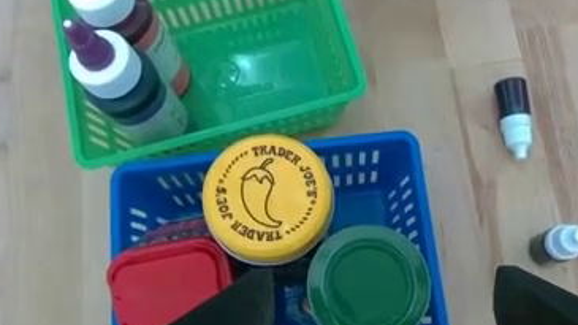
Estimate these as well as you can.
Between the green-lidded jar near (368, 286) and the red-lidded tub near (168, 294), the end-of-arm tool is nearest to the green-lidded jar.
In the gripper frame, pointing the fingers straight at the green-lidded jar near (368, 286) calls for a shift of 2 mm to the right and 37 mm down.
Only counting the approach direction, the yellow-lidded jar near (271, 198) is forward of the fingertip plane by 82 mm.
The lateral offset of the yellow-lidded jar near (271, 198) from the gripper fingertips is 34 mm to the left.
